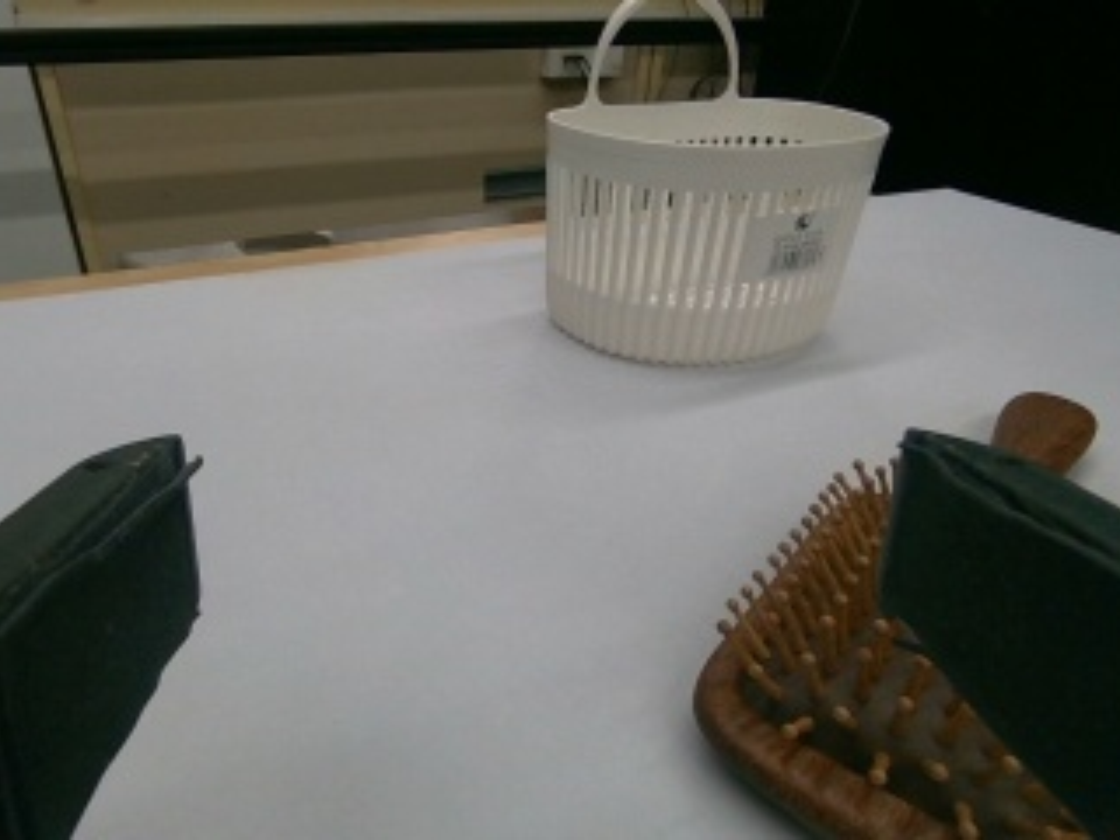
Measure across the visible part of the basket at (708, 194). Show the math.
Physical size: about 14.7 cm
Opposite edges: (546, 140), (853, 237)
Size in pixels = sqrt((853 - 546)^2 + (237 - 140)^2) = 322 px
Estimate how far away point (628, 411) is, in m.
0.324
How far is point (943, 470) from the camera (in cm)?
8.3
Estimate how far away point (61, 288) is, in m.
0.490
